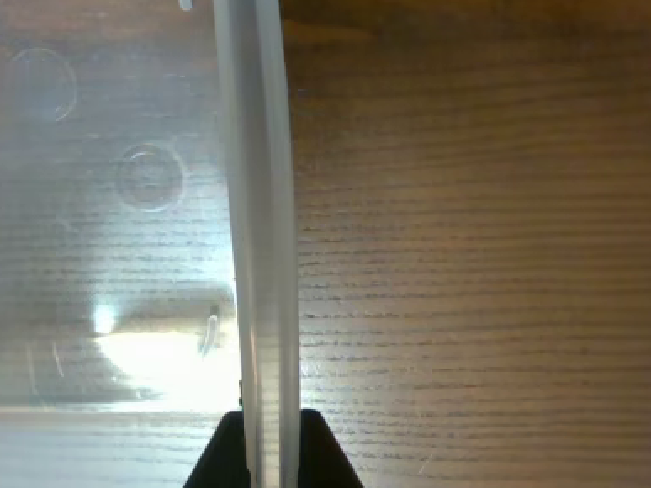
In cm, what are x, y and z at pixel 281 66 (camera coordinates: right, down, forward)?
(-1.3, -5.0, 15.3)

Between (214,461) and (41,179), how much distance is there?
0.387 feet

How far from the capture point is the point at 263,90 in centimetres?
15.4

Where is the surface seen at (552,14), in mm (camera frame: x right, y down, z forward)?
(60, -62, 154)

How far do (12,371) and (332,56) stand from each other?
0.144 metres

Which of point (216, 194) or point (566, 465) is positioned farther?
point (566, 465)

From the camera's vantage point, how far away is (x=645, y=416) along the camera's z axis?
19.4 cm

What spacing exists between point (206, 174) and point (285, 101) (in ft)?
0.101

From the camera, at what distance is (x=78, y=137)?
0.151 metres

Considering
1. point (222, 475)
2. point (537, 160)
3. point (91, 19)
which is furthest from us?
point (537, 160)

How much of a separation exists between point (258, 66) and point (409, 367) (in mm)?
106

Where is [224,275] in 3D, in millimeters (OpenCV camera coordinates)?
(-32, 10, 167)

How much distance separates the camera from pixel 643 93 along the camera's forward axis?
0.533 feet

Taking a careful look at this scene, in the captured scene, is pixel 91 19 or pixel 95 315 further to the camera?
pixel 95 315

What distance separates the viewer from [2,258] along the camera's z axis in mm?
160

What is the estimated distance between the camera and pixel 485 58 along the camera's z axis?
15.6 cm

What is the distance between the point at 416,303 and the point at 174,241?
3.08 inches

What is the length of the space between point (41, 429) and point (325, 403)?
10.0 centimetres

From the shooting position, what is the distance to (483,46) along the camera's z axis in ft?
0.510

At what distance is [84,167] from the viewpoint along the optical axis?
15.4 cm

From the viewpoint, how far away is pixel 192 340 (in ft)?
0.567

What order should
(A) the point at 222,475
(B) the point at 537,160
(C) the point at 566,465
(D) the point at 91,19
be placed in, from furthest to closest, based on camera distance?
(C) the point at 566,465 > (B) the point at 537,160 > (D) the point at 91,19 > (A) the point at 222,475

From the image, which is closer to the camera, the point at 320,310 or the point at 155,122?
the point at 155,122
